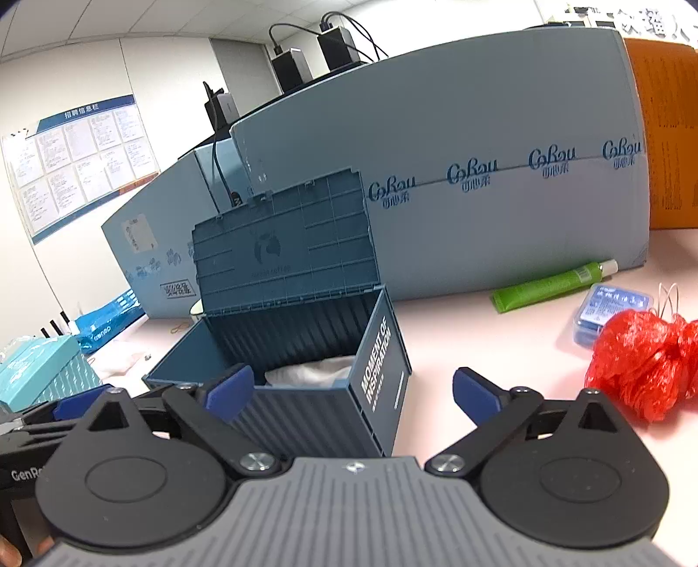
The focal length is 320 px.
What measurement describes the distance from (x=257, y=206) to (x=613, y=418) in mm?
309

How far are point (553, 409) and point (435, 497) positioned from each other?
0.06 m

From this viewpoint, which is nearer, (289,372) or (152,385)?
(152,385)

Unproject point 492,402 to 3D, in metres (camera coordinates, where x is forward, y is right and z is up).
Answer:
(0.097, 0.047, -0.038)

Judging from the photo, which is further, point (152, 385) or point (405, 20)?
point (405, 20)

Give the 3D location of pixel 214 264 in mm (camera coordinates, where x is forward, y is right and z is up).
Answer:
(326, -149, 27)

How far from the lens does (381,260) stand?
384 mm

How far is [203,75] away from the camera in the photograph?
2464 millimetres

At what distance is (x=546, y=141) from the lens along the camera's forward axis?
0.26m

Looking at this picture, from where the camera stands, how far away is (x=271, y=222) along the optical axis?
0.29m

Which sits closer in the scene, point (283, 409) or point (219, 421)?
point (219, 421)

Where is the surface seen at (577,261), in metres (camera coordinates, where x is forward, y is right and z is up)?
(0.306, 0.256, 0.032)

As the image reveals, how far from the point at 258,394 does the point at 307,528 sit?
0.557 ft

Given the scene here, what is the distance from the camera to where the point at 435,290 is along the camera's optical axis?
1.261 ft

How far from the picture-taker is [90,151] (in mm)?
1549

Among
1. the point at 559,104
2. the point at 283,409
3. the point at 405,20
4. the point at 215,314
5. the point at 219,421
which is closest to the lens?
the point at 219,421

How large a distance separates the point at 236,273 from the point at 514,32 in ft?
1.23

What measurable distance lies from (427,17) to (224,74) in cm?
243.7

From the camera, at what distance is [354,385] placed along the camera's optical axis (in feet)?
0.58

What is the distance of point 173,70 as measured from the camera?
2.13 meters

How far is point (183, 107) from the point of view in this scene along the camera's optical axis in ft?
7.54

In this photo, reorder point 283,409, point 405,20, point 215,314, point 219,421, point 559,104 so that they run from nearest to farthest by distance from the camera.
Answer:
point 219,421
point 283,409
point 559,104
point 215,314
point 405,20

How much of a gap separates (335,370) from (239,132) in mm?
304
